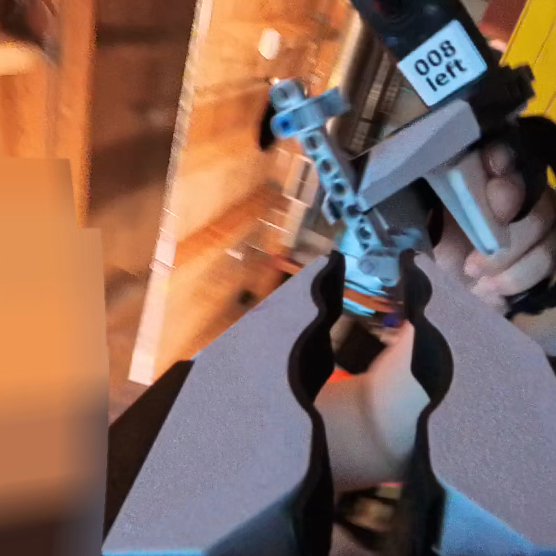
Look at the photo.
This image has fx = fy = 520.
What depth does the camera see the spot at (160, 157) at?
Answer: In camera coordinates, the spot at (160, 157) has a depth of 4.464 metres.
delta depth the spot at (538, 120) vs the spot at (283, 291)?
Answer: Measured from the camera, the spot at (538, 120) sits behind the spot at (283, 291) by 0.120 metres.
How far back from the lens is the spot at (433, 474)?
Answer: The depth of the spot at (433, 474) is 0.069 metres.
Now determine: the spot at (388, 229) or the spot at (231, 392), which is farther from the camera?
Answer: As for the spot at (388, 229) and the spot at (231, 392), the farther away is the spot at (388, 229).
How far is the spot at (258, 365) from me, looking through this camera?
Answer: The distance from the camera to the spot at (258, 365) is 0.095 metres.
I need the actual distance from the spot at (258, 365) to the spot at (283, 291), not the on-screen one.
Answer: The spot at (283, 291) lies at a distance from the spot at (258, 365) of about 0.025 metres.
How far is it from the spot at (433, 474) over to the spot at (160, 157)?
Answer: The straight-line distance between the spot at (433, 474) and the spot at (160, 157) is 4.594 metres.
